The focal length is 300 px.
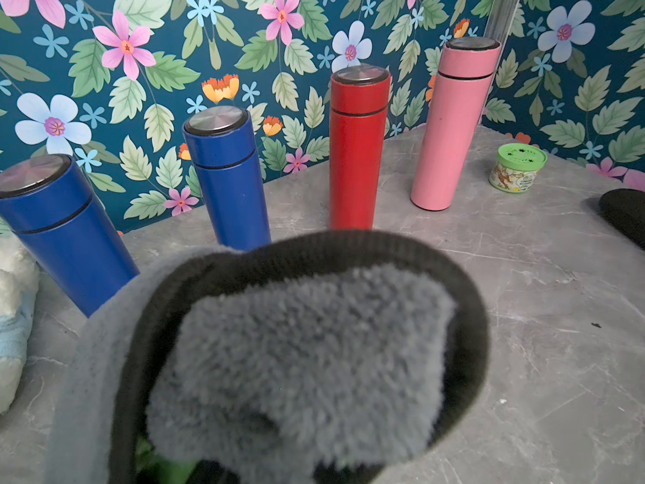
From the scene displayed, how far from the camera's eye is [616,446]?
293mm

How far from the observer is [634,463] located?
285mm

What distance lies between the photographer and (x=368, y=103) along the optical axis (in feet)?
1.07

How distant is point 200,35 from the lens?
1.412 ft

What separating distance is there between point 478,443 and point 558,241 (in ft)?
1.03

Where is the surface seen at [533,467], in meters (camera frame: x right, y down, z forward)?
(0.178, 0.180, 0.280)

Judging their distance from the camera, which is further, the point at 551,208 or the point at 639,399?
the point at 551,208

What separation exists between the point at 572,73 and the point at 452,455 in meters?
0.68

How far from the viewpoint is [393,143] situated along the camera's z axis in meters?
0.70

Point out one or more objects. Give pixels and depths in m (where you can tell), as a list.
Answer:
- green-lidded jar (517, 169): 0.524 m
- grey fleecy cloth (307, 354)

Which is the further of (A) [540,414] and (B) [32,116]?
(B) [32,116]

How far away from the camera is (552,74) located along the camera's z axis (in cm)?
64.8

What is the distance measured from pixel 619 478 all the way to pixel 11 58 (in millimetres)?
748

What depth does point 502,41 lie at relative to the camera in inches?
27.22

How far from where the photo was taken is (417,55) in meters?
0.65

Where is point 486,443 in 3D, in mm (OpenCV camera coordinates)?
(146, 170, 291)

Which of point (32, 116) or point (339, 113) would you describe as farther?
point (32, 116)

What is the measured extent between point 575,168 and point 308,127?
1.624 feet
